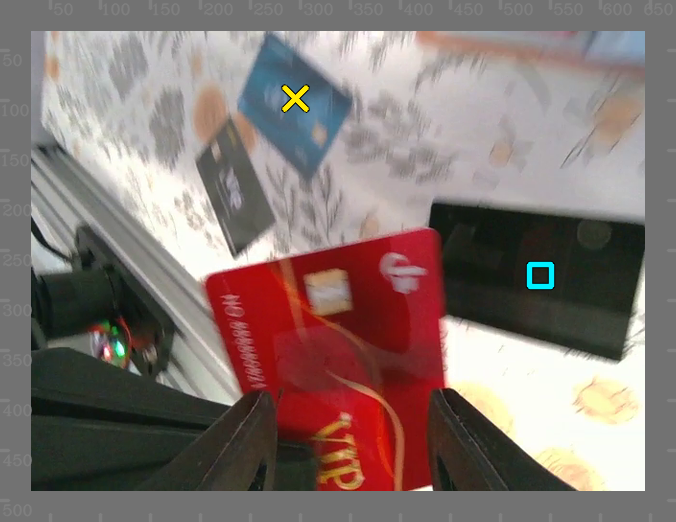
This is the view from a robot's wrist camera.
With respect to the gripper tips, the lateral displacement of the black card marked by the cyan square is 7.3 centimeters right.
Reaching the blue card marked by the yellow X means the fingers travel 3.8 centimeters left, 5.6 centimeters up and 18.7 centimeters forward.
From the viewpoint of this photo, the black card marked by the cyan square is 16.6 centimeters away.
